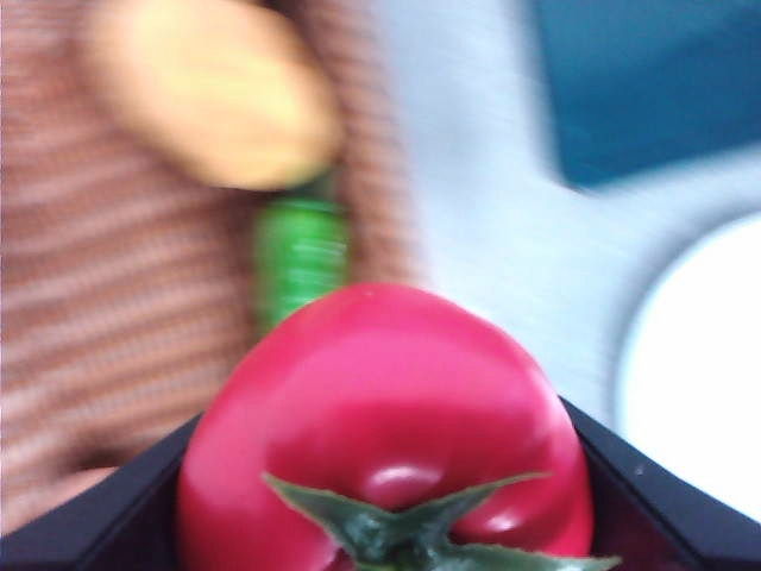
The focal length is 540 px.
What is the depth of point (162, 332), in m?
0.254
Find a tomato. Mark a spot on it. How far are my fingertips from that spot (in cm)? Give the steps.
Where the fingertips would meet: at (393, 416), depth: about 12.3 cm
Tomato: at (387, 399), depth: about 7.6 cm
Ahead = object depth - fingertip depth = 7.6 - 12.3 = -4.7 cm
Right of the fingertips: about -0.1 cm
Down from the fingertips: about -1.4 cm
Straight-line distance = sqrt(ahead^2 + right^2 + down^2) = sqrt((-4.7)^2 + (-0.1)^2 + (-1.4)^2) = 4.9 cm
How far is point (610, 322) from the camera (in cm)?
28.4
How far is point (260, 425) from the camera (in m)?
0.077
